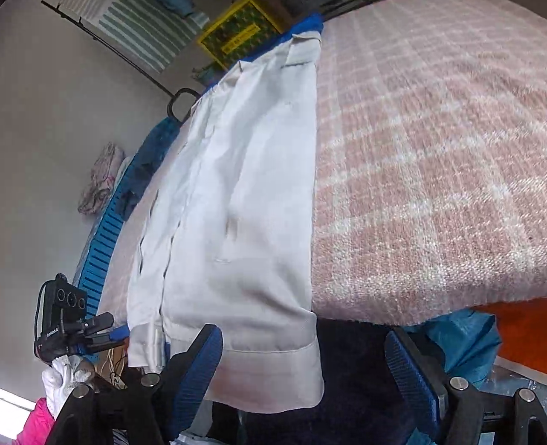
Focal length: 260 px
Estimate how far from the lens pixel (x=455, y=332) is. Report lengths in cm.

Roughly 25.5 cm.

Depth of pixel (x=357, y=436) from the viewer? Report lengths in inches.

Roughly 9.7 in.

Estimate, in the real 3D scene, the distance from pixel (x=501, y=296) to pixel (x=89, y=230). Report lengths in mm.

Roughly 3169 mm.

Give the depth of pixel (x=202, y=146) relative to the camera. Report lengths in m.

Roughly 0.338 m.

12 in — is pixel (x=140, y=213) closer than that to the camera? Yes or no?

No.

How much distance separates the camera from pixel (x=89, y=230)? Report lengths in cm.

Roughly 239.9 cm.

